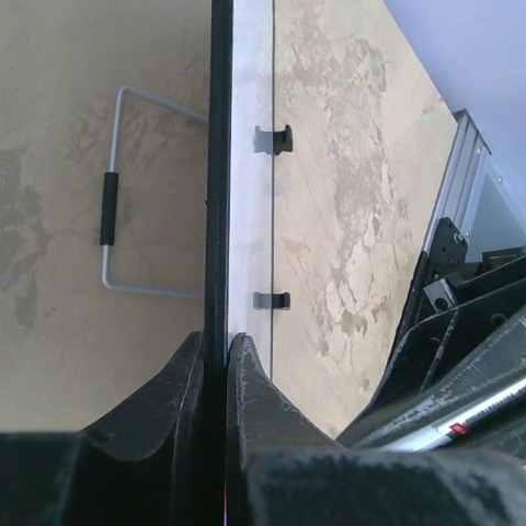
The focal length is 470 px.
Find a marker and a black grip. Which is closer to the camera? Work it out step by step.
Marker: pixel (436, 435), depth ≈ 14.7 cm
Black grip: pixel (110, 183), depth ≈ 34.0 cm
Comparison: 14.7 < 34.0
Answer: marker
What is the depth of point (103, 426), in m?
0.08
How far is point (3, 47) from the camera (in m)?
0.31
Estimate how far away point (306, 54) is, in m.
0.50
